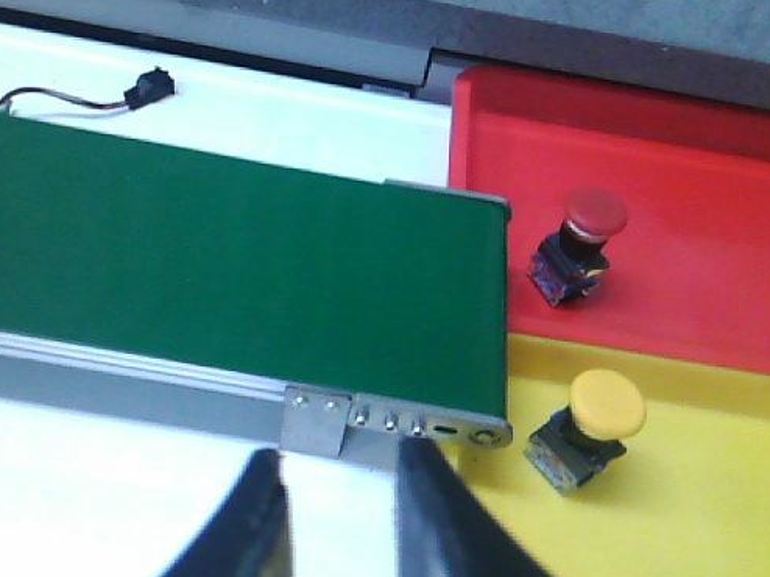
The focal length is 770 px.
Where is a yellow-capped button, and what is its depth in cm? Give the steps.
Location: (583, 423)
Opposite edges: (569, 404), (646, 404)
Size in the image = 646 - 569 = 77 px
Real size ≈ 3.7 cm
Depth = focal length × real size / size in the image = 770 × 3.7 / 77 = 37.0 cm
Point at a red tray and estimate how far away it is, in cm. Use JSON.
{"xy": [714, 233], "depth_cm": 56.2}
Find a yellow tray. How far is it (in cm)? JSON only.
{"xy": [714, 560], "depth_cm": 41.3}
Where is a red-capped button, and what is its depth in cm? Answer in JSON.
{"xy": [577, 242], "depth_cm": 46.4}
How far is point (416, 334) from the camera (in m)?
0.400
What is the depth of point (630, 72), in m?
0.563
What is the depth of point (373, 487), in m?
0.422
